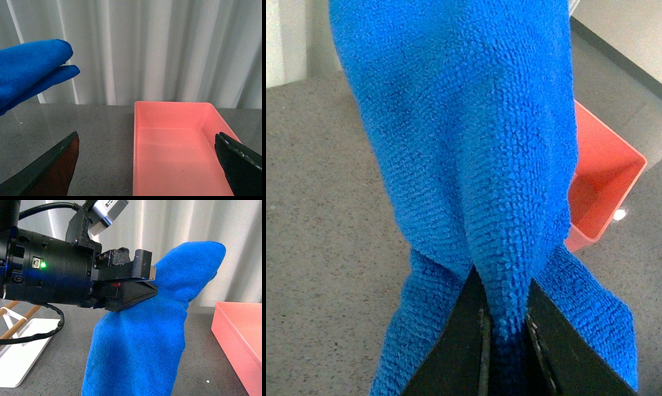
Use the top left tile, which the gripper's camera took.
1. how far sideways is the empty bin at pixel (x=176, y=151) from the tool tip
Best guess: 0.124 m right.
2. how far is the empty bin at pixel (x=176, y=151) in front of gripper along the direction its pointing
Approximately 0.261 m.
